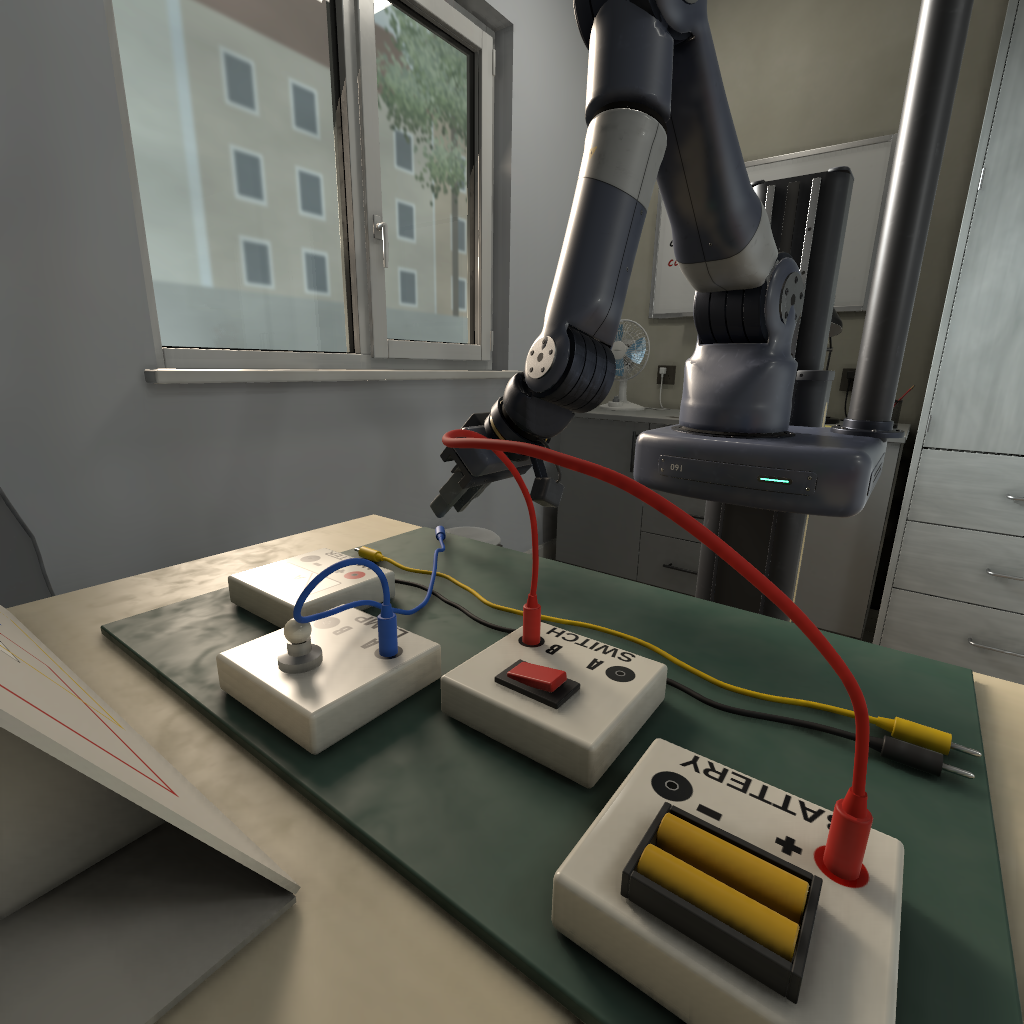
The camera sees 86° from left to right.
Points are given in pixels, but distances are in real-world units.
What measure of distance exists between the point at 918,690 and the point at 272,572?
504 mm

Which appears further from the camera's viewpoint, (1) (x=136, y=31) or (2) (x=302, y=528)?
(1) (x=136, y=31)

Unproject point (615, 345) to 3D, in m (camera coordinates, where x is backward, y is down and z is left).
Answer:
(-2.437, -0.747, -0.464)

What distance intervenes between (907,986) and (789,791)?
0.090 meters

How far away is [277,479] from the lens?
1538 millimetres

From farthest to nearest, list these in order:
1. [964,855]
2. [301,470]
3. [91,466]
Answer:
[301,470], [91,466], [964,855]

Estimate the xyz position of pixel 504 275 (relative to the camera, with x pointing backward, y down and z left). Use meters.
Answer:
(-2.213, -0.963, 0.031)

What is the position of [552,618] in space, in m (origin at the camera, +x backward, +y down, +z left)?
(-0.453, 0.089, -0.034)

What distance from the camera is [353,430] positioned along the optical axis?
1717 mm

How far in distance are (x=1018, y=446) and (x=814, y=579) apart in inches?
27.45

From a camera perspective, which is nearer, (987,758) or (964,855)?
(964,855)

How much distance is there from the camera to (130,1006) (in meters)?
0.184

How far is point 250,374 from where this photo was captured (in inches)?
53.78

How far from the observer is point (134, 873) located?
232 mm

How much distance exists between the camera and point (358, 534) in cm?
70.2

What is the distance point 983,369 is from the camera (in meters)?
1.480

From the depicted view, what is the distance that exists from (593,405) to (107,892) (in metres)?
0.465

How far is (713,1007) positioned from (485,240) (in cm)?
232.7

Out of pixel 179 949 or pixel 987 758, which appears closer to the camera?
pixel 179 949

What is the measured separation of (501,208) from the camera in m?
2.159

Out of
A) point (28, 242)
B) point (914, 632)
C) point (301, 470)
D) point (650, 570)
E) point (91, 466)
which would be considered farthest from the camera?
point (650, 570)

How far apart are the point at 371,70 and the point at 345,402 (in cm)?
98.8

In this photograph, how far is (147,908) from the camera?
21.7cm
